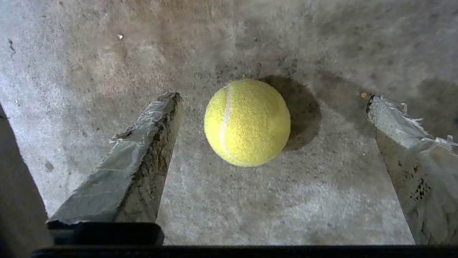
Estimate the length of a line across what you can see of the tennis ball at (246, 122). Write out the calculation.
Physical span ≈ 6.2 cm
Endpoints: (223, 87), (271, 159)
Span in pixels = √((271 − 223)² + (159 − 87)²) = 87 px
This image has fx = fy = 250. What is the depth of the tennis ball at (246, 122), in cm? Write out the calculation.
Distance from the camera = focal length × physical span / span in pixels = 250 × 6.2 / 87 = 17.8 cm
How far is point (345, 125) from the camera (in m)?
0.19
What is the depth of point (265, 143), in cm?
17.5
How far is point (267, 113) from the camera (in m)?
0.17
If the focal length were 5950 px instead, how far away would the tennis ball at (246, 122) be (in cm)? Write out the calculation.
Distance from the camera = focal length × physical span / span in pixels = 5950 × 6.2 / 87 = 424.0 cm
